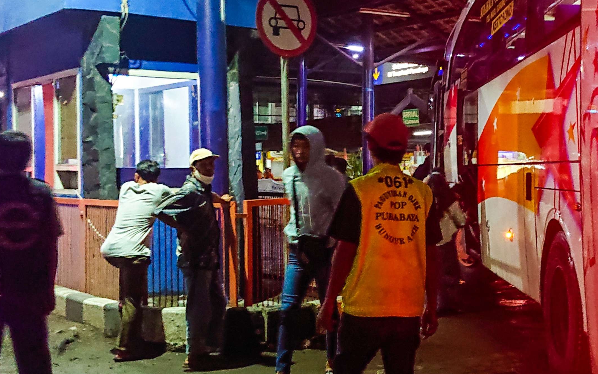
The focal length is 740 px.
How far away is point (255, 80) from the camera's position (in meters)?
23.6

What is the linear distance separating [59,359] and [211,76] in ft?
11.1

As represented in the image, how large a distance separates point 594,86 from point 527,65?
105 inches

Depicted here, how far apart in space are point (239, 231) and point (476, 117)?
3420 millimetres

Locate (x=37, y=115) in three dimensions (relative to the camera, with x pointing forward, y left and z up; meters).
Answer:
(13.09, 4.45, 1.23)

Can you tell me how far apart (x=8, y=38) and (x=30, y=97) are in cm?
107

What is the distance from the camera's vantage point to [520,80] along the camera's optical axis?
687 cm

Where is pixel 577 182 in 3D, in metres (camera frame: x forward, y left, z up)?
(5.06, -1.93, 0.03)

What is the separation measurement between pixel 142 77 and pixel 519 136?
7047mm

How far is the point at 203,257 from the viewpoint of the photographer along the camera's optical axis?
21.9 feet

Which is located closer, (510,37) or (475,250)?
(510,37)

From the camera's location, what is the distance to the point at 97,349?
764 cm

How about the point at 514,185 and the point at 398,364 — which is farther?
the point at 514,185

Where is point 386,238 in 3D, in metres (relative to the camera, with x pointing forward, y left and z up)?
(3.71, -0.44, -0.26)

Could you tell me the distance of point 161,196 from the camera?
7169 mm

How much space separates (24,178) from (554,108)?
385 centimetres

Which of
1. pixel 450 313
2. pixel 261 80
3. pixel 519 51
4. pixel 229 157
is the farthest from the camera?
pixel 261 80

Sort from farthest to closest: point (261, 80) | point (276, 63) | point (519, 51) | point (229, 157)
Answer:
point (261, 80), point (276, 63), point (229, 157), point (519, 51)

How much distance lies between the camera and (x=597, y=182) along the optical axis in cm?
377

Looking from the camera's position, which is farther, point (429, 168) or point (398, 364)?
point (429, 168)

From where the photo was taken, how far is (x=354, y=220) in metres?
3.70

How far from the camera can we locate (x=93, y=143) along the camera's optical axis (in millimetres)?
11216

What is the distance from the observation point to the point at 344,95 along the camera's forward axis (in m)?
32.5
